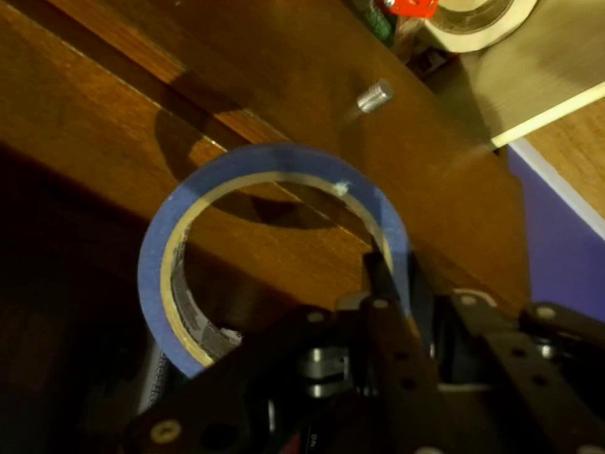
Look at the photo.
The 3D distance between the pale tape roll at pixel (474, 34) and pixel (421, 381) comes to 41.1 cm.
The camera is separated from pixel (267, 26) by 22.2 cm.
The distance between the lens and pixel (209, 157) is 21.9 cm.
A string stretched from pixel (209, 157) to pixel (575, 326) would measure 16.5 cm.
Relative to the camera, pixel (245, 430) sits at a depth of 8.6 cm.
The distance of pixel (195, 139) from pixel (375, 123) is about 10.0 cm.
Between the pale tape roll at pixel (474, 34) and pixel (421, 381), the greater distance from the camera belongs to the pale tape roll at pixel (474, 34).
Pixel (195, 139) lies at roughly 21.1 cm from the camera.
